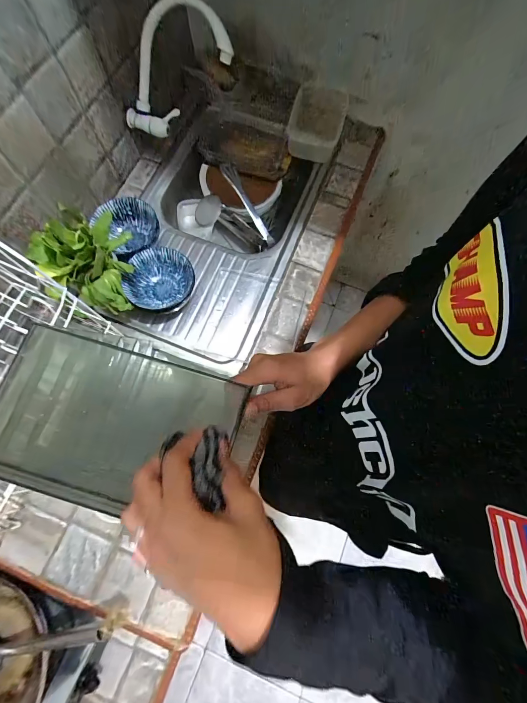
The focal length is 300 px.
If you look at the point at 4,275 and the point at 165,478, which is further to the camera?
the point at 4,275

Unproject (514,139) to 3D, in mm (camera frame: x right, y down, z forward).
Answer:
(773, -654, 915)

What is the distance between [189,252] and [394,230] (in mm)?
856

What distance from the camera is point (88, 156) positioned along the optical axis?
674 millimetres

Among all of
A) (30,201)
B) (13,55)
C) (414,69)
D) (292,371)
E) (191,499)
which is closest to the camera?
(191,499)

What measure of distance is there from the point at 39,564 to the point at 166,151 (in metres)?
0.99

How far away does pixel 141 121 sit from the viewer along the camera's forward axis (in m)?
0.74

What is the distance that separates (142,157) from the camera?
83.1 cm

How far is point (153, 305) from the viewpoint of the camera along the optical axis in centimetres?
66.9

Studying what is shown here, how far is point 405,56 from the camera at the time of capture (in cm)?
73.2

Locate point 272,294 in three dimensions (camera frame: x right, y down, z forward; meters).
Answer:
(0.021, -0.136, 0.711)

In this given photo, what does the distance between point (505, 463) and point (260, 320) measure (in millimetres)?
505

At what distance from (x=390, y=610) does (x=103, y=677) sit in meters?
0.76

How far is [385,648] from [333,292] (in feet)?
4.92

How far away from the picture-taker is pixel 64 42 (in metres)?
0.55

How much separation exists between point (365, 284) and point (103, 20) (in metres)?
1.38

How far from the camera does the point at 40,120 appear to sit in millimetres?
548

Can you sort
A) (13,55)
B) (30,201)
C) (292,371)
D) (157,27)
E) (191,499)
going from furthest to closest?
(157,27), (30,201), (13,55), (292,371), (191,499)

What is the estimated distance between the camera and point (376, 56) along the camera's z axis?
66.4cm

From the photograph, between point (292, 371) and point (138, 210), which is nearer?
point (292, 371)

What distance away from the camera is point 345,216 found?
0.78 m

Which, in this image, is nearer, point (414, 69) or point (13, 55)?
point (13, 55)

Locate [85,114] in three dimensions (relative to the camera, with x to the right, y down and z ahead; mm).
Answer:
(-391, -522, 641)
